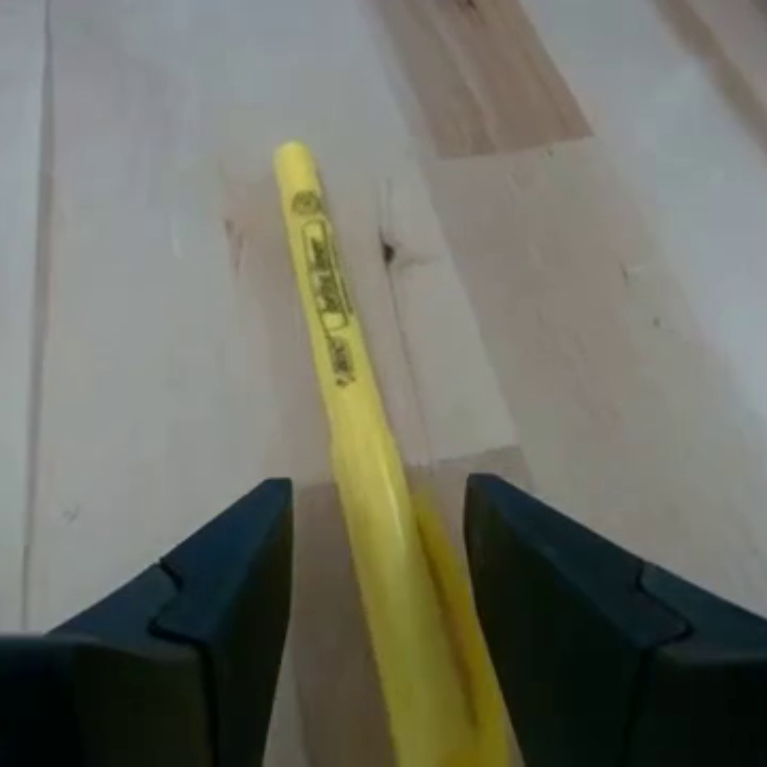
**Question:** How far must the arm move sideways so the gripper is aligned with the yellow marker @ (358, 416)?
**Answer:** 0.3 cm to the left.

**Question:** In the wrist cam view, is the yellow marker @ (358, 416) up or down from where the gripper points, and by how much?
**Answer:** 0.9 cm up.

**Question:** Measured only along the gripper's pointing direction, how far away from the fingertips is the yellow marker @ (358, 416)?
**Answer:** 1.7 cm.

